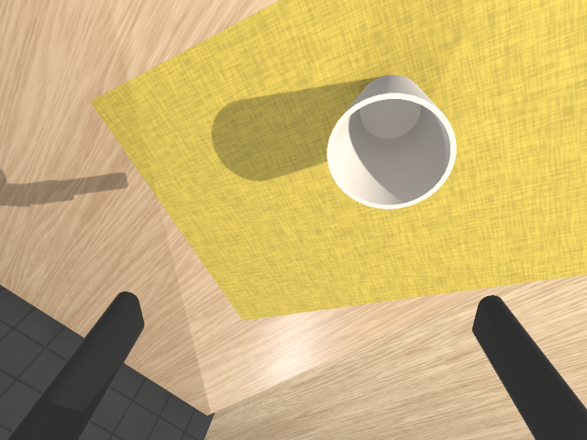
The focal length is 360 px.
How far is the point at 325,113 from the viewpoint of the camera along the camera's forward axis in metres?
0.294

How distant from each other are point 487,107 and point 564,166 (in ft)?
0.254

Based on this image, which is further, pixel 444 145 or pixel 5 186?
pixel 5 186

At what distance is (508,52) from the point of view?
0.243m

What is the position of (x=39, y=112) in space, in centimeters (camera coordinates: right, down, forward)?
(-24.8, -10.6, 35.5)

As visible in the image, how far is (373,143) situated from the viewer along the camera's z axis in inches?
11.12

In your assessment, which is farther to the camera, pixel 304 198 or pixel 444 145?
pixel 304 198

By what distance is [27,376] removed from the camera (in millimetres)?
516

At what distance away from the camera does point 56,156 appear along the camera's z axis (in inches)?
15.08

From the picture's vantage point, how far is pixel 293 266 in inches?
15.64

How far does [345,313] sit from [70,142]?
348mm

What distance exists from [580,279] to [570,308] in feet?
0.432

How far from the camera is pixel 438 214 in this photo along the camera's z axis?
12.72 inches

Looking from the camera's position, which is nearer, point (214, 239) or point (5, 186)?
point (214, 239)

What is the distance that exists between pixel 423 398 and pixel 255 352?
146.3 centimetres

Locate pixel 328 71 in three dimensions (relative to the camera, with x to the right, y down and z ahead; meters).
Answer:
(0.027, -0.112, 0.275)

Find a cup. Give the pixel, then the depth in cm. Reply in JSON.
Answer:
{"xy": [392, 146], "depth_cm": 28.0}

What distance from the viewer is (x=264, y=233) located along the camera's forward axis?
1.246 feet
